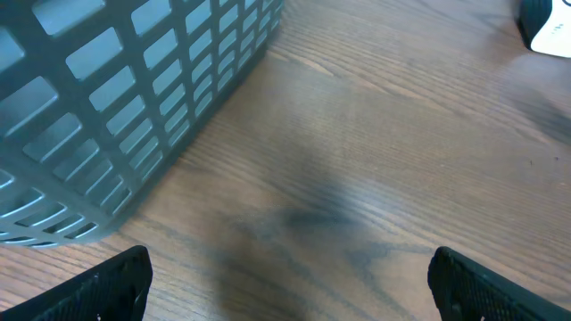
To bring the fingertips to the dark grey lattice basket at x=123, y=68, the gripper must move 83 millimetres left, 50 millimetres up and 81 millimetres forward.
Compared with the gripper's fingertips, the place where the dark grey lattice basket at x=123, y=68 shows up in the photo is higher.
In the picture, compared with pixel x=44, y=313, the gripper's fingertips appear higher.
